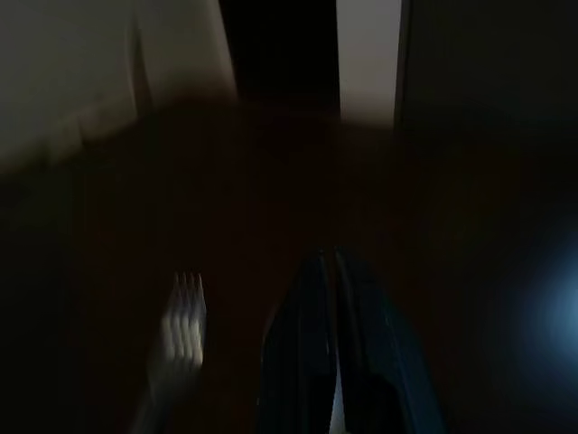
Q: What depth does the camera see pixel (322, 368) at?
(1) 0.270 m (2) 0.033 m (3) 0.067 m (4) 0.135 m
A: (3)
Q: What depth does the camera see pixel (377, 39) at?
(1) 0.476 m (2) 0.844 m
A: (2)
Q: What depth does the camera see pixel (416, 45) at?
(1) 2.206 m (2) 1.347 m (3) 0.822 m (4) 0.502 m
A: (3)
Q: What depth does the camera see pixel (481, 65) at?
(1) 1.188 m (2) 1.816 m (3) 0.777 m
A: (3)
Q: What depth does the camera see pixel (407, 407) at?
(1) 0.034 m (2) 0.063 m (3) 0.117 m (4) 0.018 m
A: (2)
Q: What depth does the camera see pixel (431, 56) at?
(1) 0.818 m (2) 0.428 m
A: (1)
